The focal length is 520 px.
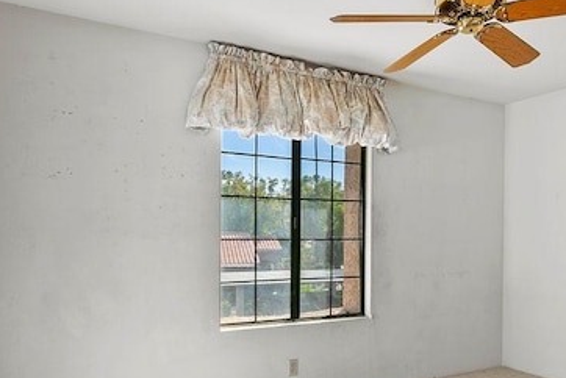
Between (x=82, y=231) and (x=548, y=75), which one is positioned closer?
(x=82, y=231)

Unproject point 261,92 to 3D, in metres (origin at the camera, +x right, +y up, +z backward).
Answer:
(-0.13, 0.66, -3.74)

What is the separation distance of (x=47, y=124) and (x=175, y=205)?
860 mm

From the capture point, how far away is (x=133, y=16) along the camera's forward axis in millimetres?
3314

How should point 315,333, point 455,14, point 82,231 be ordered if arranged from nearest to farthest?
point 455,14
point 82,231
point 315,333

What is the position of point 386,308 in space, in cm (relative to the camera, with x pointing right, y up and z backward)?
(86, -99, -422)

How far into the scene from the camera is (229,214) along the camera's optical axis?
3.78m

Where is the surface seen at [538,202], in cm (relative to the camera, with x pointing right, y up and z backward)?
(232, -12, -452)

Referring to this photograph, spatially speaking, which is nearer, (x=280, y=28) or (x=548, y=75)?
(x=280, y=28)

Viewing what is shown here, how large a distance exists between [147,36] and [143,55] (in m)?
0.13

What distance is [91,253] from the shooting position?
10.8 feet

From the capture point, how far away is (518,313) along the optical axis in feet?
15.2

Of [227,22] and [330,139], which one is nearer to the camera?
[227,22]

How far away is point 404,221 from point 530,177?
1335mm

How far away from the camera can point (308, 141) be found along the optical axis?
411 centimetres

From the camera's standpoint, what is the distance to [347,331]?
4.05 metres

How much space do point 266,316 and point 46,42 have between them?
2.24m

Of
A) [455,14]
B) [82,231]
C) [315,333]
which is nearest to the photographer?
[455,14]

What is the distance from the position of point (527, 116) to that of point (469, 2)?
9.85 ft

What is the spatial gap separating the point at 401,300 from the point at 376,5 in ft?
7.89

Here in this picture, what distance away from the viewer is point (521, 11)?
2.10m

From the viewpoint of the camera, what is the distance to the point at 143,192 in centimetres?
346

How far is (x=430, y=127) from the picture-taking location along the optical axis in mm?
4525
